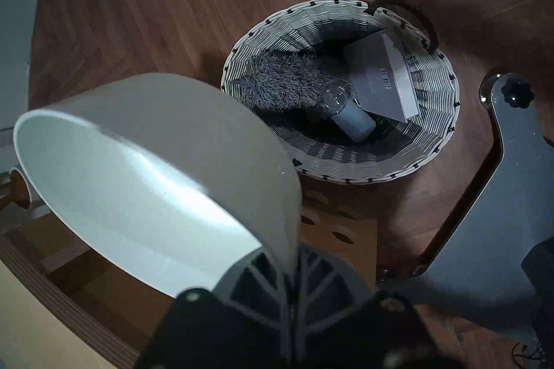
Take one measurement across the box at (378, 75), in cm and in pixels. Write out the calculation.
Physical size: about 16.1 cm
Endpoints: (368, 35), (390, 118)
Size in the image = sqrt((390 - 368)^2 + (118 - 35)^2) = 86 px
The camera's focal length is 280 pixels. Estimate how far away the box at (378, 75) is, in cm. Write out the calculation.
Distance = focal length * physical size / size in the image = 280 * 16.1 / 86 = 52.4 cm
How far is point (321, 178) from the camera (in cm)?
50.1
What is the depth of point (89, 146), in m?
0.131
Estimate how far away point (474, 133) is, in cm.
71.2
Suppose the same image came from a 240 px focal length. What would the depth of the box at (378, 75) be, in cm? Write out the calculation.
Distance = focal length * physical size / size in the image = 240 * 16.1 / 86 = 44.9 cm
